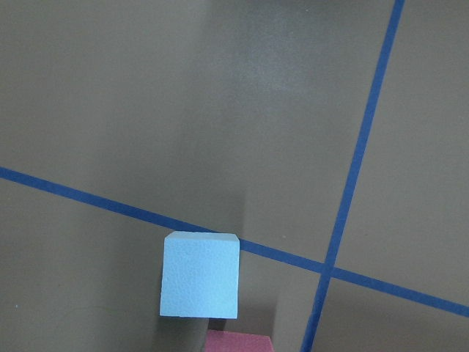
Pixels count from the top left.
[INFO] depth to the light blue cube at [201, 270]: 26.4 cm.
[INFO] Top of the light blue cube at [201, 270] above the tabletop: 6.0 cm.
